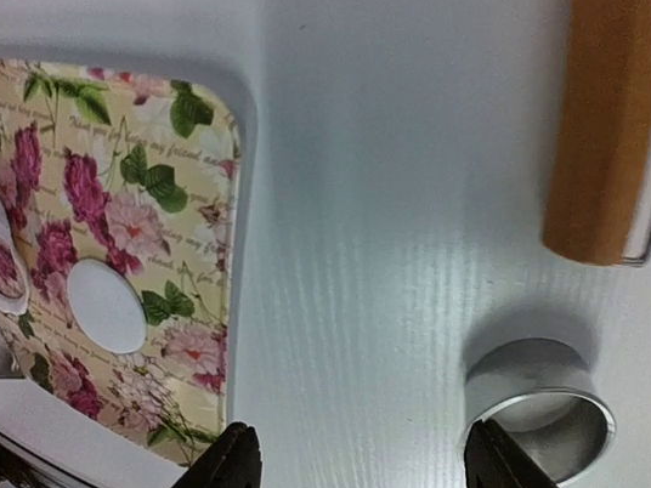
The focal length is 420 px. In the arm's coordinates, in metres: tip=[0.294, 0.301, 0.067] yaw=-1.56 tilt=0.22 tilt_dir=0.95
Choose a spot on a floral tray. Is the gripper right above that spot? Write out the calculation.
Floral tray: pixel (112, 165)
Going straight down, the gripper lands at: (405, 304)
Offset right in the image ≈ -0.127 m
Offset up in the image ≈ 0.055 m
Image right, in the arm's axes = (cos(yaw), sin(yaw)) = (cos(-1.56), sin(-1.56)) = (0.011, -1.000)
Image up, in the arm's axes = (-sin(yaw), cos(yaw)) = (1.000, 0.011)
Move = offset right · image right + offset up · image up = -0.127 · (0.011, -1.000) + 0.055 · (1.000, 0.011) = (0.054, 0.128) m
Goal = tip + move = (0.294, 0.301) + (0.054, 0.128) = (0.348, 0.429) m
Distance to move = √(0.054² + 0.128²) = 0.139 m
Lined up (within 0.02 m)? 0.139 ≥ 0.02, so no
